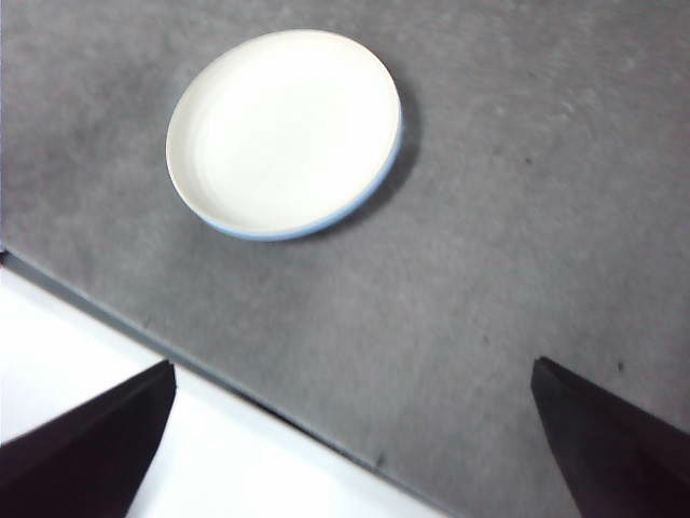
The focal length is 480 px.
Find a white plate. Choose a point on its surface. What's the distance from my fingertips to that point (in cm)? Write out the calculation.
Where the fingertips would meet: at (357, 374), depth ≈ 12.3 cm
White plate: at (284, 134), depth ≈ 43.5 cm
Ahead = object depth - fingertip depth = 43.5 - 12.3 = 31.2 cm
Right of the fingertips ≈ -6.3 cm
Down from the fingertips ≈ -14.0 cm
Total distance = sqrt(ahead^2 + right^2 + down^2) = sqrt(31.2^2 + (-6.3)^2 + (-14.0)^2) = 34.8 cm
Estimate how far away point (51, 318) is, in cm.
42.4
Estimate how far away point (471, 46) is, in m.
0.438
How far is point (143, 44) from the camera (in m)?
0.551
